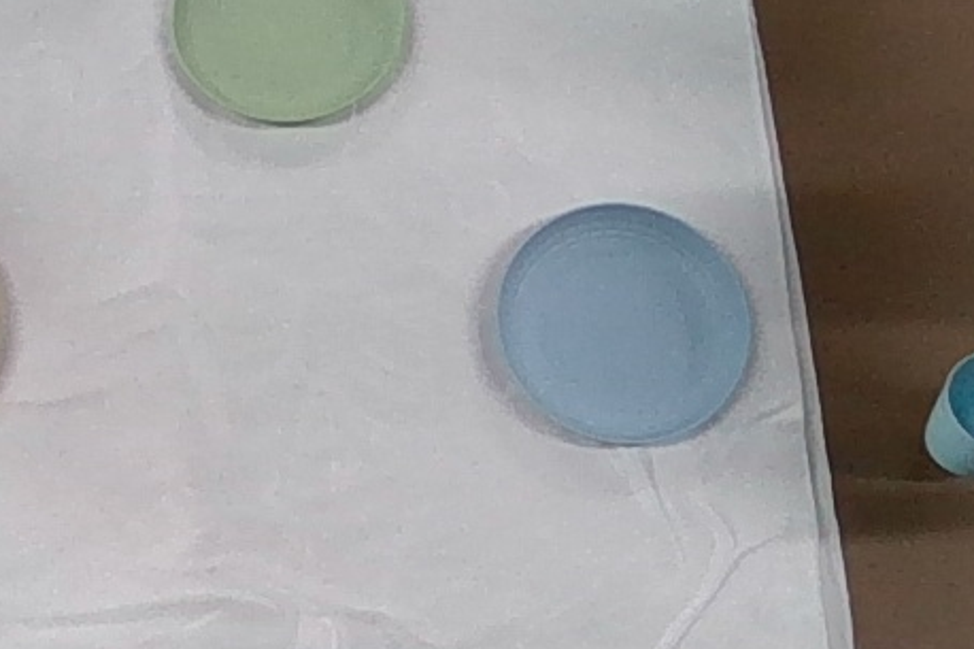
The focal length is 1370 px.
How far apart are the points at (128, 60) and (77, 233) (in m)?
0.167
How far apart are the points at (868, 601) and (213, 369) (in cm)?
53.4
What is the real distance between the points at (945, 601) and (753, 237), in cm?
31.6
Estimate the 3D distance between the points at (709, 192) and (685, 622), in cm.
36.0
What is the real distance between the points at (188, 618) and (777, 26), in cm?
71.7
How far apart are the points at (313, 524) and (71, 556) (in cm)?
18.8
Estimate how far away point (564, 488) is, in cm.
106.7
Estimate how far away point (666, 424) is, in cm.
107.9
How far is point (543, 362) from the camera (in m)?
1.100
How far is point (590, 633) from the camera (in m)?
1.029
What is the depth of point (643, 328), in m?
1.103
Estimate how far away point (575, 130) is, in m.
1.184
